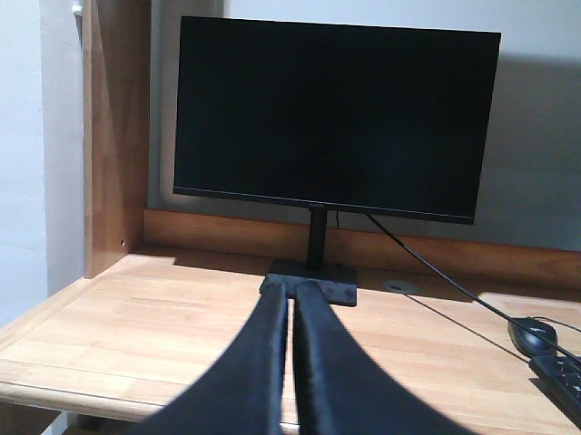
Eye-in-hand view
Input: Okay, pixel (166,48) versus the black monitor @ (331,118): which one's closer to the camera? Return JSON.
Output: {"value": "black monitor @ (331,118)"}
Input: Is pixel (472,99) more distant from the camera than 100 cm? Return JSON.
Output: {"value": false}
